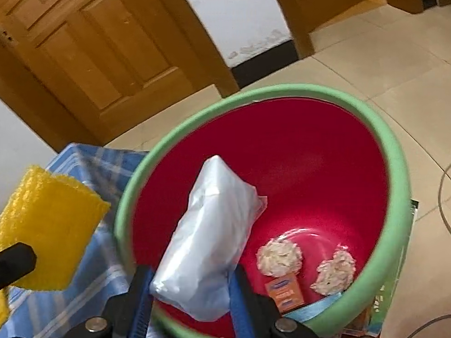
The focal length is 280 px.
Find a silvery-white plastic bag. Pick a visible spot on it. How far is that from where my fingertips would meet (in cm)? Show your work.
Where the fingertips would meet: at (191, 278), depth: about 12.9 cm
Silvery-white plastic bag: at (209, 237), depth: about 11.2 cm
Ahead = object depth - fingertip depth = 11.2 - 12.9 = -1.7 cm
Right of the fingertips: about 0.7 cm
Down from the fingertips: about -2.2 cm
Straight-line distance = sqrt(ahead^2 + right^2 + down^2) = sqrt((-1.7)^2 + 0.7^2 + (-2.2)^2) = 2.9 cm
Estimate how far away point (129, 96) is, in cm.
146.8
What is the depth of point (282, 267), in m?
0.366
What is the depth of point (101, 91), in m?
1.423
